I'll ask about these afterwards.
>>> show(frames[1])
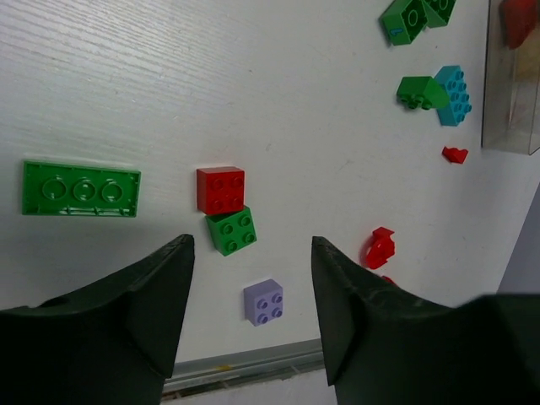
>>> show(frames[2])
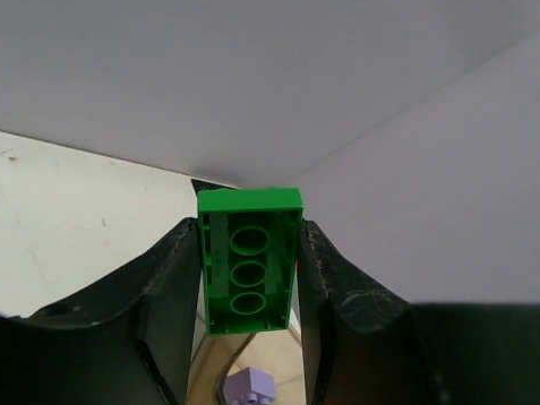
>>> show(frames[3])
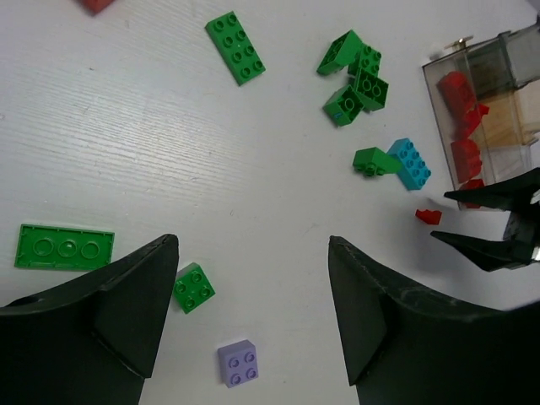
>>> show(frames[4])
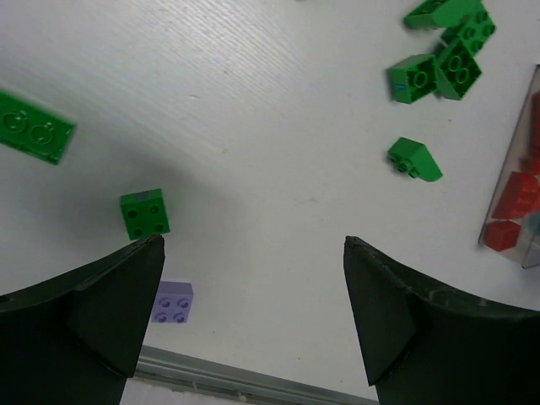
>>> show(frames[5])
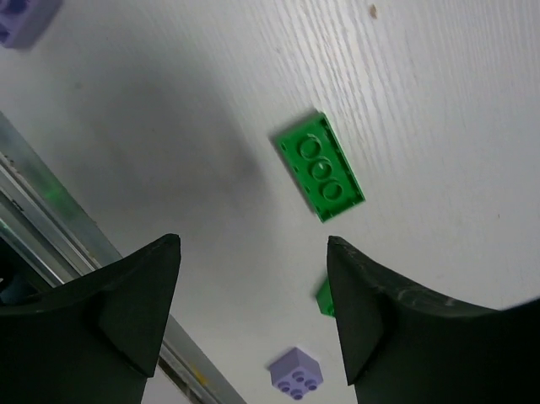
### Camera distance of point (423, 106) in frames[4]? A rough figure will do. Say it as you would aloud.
three hundred twenty-three millimetres

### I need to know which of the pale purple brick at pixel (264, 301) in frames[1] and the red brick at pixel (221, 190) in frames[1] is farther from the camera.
the pale purple brick

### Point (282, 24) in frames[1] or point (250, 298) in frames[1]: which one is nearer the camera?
point (282, 24) in frames[1]

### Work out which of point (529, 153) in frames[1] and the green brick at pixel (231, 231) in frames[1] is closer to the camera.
the green brick at pixel (231, 231) in frames[1]

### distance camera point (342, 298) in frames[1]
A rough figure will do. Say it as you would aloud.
eighty-seven millimetres

